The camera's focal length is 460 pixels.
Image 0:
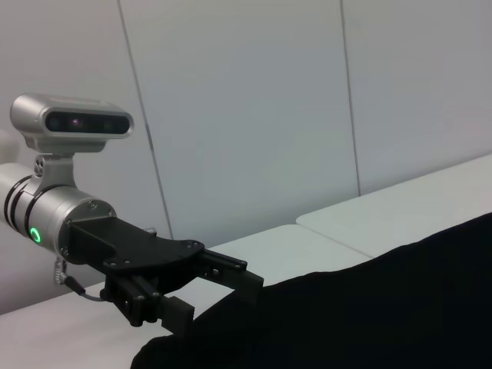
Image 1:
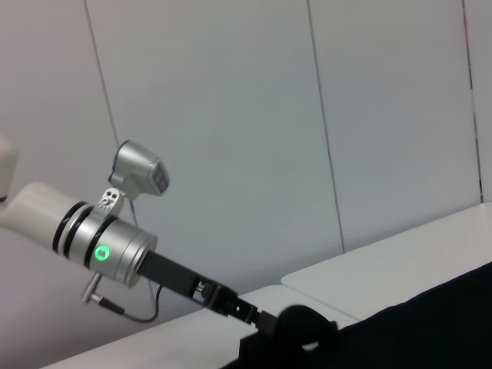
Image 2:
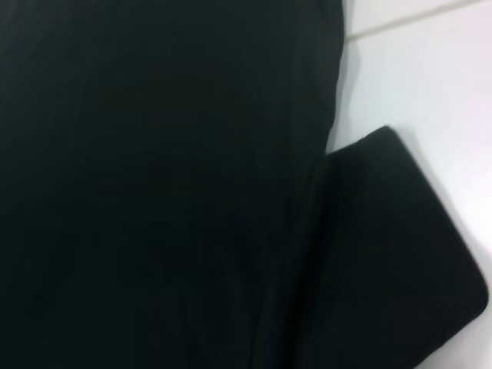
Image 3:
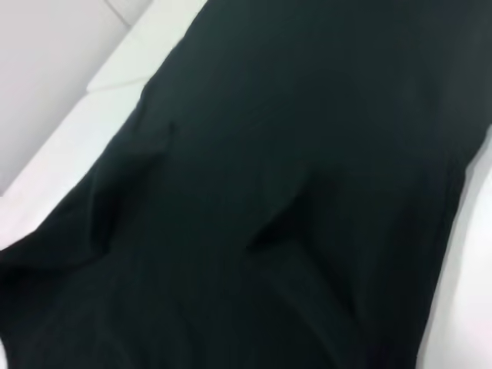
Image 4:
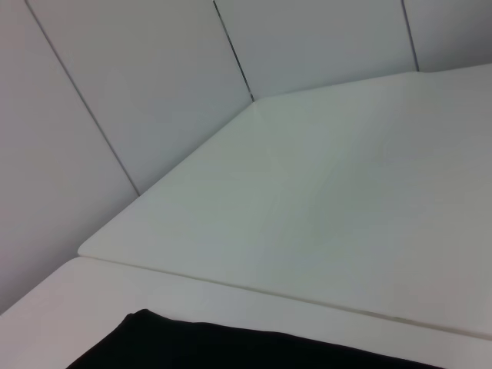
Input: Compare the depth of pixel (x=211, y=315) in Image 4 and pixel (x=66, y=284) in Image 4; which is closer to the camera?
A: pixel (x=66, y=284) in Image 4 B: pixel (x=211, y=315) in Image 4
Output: B
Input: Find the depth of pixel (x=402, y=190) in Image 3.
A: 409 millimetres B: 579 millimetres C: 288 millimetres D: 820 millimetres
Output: C
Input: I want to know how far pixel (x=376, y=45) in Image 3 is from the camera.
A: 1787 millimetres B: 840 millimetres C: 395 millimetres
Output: C
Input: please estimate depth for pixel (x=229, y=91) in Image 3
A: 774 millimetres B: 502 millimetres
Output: B
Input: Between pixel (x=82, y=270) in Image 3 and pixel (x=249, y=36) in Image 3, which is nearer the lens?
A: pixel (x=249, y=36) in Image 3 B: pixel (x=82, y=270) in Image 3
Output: B
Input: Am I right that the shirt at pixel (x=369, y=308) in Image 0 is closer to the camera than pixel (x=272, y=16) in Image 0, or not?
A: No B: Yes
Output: B
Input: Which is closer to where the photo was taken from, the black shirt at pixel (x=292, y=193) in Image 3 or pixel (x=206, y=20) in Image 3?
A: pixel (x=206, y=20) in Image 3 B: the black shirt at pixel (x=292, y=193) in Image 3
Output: B
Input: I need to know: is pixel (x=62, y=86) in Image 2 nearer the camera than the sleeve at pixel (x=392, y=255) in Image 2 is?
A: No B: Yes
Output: A
